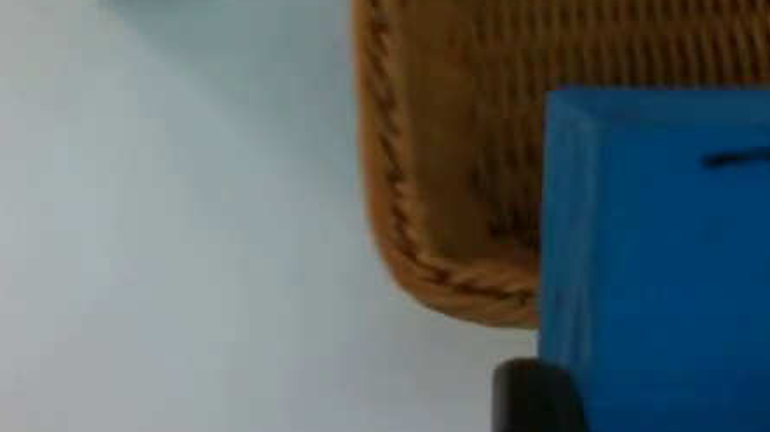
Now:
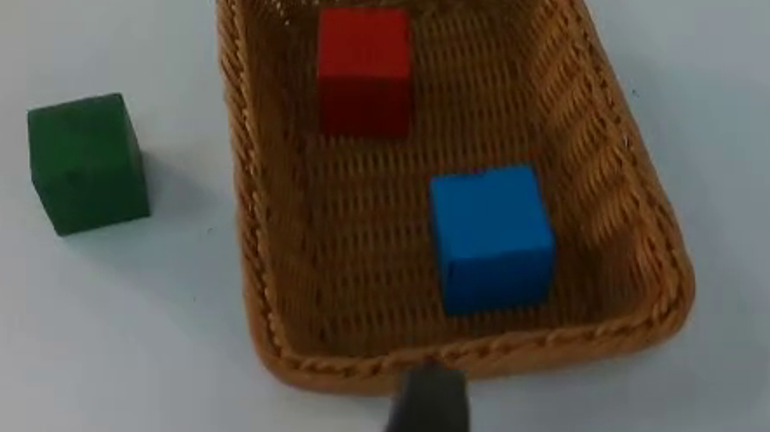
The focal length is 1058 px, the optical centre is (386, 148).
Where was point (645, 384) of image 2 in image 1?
out of view
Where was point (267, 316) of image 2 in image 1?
[396, 185]
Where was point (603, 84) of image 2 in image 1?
out of view
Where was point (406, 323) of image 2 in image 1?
hidden
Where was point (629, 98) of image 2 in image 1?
out of view
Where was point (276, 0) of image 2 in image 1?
out of view
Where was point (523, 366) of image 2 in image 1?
out of view
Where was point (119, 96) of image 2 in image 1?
out of view
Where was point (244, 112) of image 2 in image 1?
out of view
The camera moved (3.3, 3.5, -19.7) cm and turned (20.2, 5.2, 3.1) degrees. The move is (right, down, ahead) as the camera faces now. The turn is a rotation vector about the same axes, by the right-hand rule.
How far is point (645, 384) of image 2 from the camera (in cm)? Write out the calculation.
Same point in image 1: out of view, so can't triangulate
Depth by eye: about 50.3 cm
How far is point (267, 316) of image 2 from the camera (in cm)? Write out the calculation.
Same point in image 1: (396, 185)
Lens distortion: small
Corrected for the turn = (396, 185) rotated by (-20.2, -5.2, -3.1) degrees = (309, 583)
Parallax in y = 583 - 316 = 267 px
Pixels from centre = 583 - 148 = 435 px
Depth = (focal length * move down - pixels from centre * move ahead) / parallax = (1058 * 3.5 - 435 * (-19.7)) / 267 = (3703 - (-8569.5)) / 267 = 12272.5 / 267 = 46.0 cm
